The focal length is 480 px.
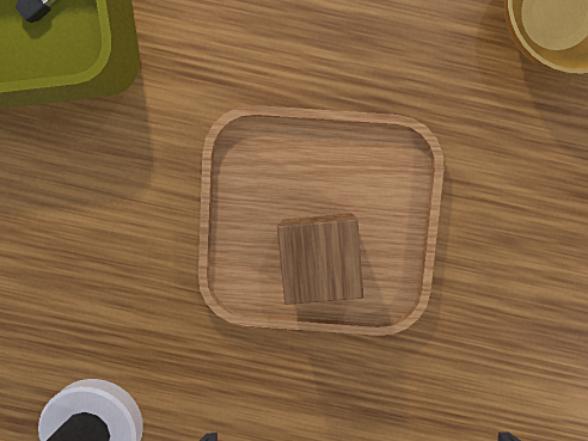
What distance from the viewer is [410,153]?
1.332ft

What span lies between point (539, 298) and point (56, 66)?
1.516ft

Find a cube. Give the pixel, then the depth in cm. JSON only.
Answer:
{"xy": [320, 258], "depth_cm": 35.7}

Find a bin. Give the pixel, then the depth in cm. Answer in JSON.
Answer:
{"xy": [18, 48], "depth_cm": 41.5}

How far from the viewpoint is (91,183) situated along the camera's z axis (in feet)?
1.40

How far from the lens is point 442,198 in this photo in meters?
0.41

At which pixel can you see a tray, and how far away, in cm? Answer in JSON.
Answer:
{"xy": [318, 179], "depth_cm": 41.2}

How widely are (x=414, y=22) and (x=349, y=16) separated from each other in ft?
0.17

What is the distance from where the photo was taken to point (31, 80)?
0.36m

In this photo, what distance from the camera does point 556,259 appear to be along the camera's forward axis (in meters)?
0.41

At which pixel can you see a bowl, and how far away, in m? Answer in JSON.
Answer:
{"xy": [582, 10], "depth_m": 0.387}

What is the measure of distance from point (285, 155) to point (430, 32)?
0.16 m

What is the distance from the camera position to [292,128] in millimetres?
409

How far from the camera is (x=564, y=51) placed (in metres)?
0.39

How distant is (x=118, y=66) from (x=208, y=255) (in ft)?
0.54

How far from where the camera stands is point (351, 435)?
435mm

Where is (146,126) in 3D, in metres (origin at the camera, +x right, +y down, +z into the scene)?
(-0.126, -0.081, 0.418)

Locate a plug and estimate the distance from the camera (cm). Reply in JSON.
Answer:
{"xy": [37, 1], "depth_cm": 39.9}

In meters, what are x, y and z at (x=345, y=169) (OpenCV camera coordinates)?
(0.045, -0.044, 0.410)
